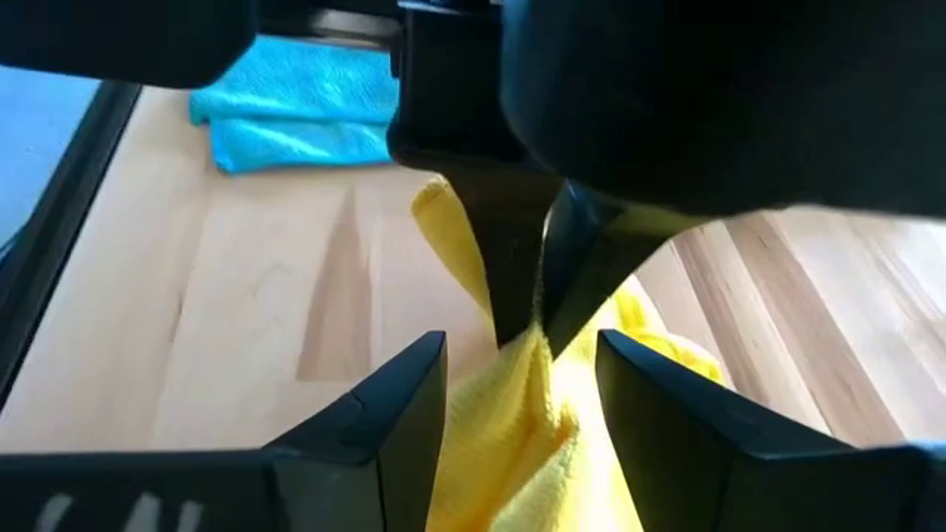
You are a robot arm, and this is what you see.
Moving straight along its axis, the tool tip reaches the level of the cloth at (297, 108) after 18.2cm.
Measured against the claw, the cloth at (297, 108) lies left.
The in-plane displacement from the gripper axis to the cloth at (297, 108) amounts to 11.1cm left and 4.6cm up.
